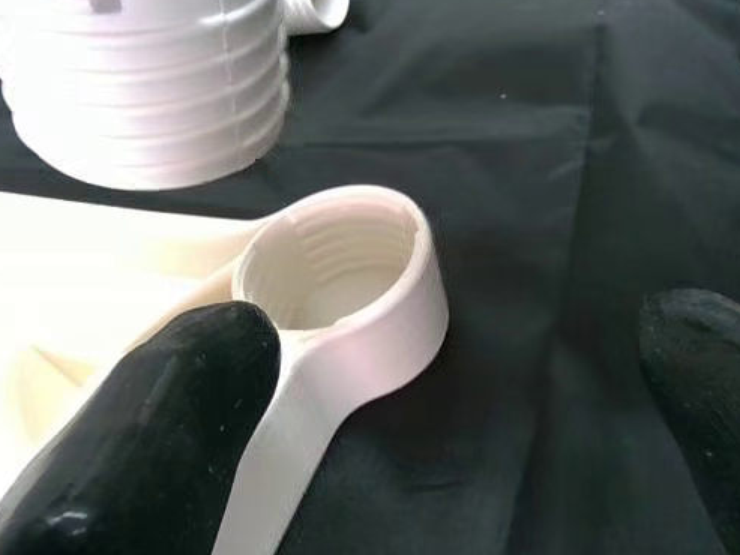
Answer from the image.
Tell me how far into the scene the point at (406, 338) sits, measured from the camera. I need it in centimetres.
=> It's 15.9 centimetres away.
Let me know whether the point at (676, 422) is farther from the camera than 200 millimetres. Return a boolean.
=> False
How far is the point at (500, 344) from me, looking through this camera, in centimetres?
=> 16.9 centimetres, roughly.
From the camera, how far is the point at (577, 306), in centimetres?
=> 17.1 centimetres, roughly.
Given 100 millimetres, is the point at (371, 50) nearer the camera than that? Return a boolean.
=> False
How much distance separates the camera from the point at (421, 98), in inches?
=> It's 10.7 inches away.
